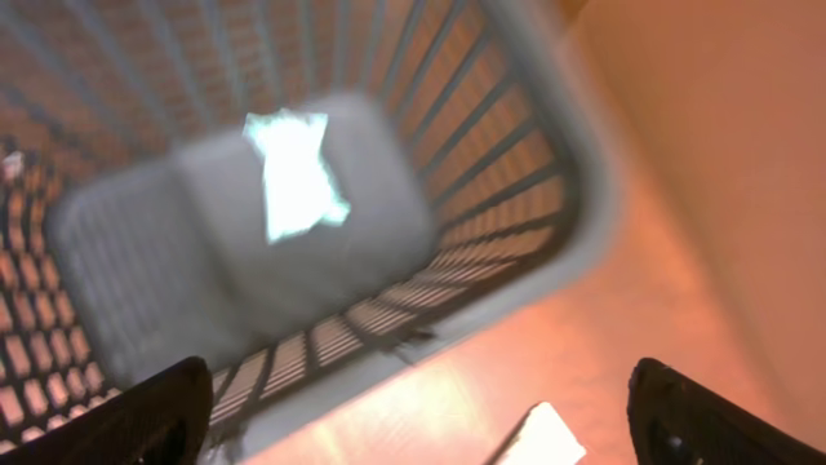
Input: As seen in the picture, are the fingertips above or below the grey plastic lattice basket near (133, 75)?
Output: In the picture, the fingertips are below the grey plastic lattice basket near (133, 75).
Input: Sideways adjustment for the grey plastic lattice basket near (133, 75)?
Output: Around 8.6 inches left.
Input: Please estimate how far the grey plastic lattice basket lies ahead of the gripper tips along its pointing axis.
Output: That'd be 10.8 inches.
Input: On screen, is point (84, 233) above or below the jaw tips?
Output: In the photo, point (84, 233) is above the jaw tips.
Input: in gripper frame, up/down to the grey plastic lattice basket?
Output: Moving 1.6 inches up aligns it.
